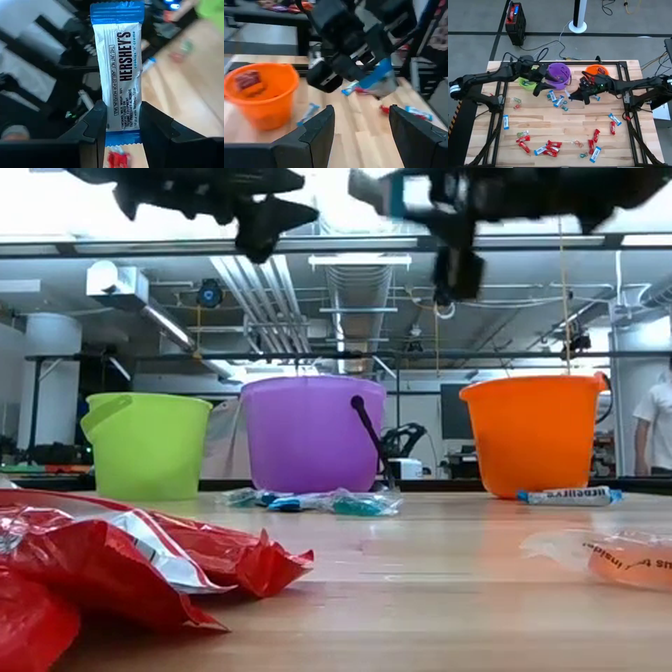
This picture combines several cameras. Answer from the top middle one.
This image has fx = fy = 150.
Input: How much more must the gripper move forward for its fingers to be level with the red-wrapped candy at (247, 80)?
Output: ~289 mm
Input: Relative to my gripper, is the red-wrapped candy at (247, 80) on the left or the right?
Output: left
